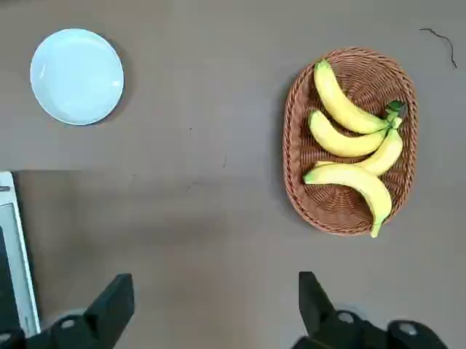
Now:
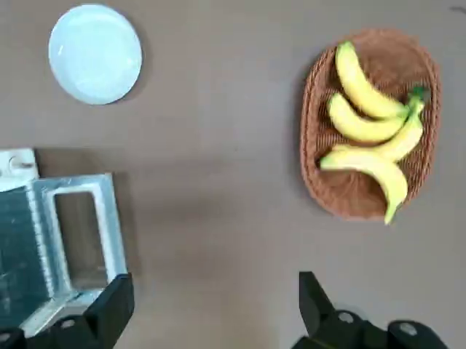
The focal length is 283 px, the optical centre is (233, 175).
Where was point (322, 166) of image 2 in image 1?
[307, 182]
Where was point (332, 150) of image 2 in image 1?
[315, 166]
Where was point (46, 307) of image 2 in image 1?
hidden
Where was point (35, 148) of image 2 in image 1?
[13, 172]
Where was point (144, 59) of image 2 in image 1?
[126, 78]
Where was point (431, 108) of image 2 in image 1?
[409, 123]
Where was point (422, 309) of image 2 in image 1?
hidden
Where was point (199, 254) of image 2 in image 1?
[185, 276]
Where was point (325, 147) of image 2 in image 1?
[308, 163]
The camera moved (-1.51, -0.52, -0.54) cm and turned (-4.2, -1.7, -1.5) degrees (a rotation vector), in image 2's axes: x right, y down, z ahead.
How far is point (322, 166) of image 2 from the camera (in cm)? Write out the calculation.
In image 1: (307, 182)
Lens distortion: small
Corrected for the turn = (307, 182) rotated by (4.2, 1.7, 1.5) degrees = (316, 163)
Parallax in x = 316 - 322 = -6 px, too small to triangulate
Depth ~ 53.7 cm
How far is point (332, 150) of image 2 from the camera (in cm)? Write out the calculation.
In image 1: (315, 166)
Lens distortion: small
Corrected for the turn = (315, 166) rotated by (4.2, 1.7, 1.5) degrees = (325, 147)
Parallax in x = 325 - 332 = -7 px, too small to triangulate
Depth ~ 54.4 cm
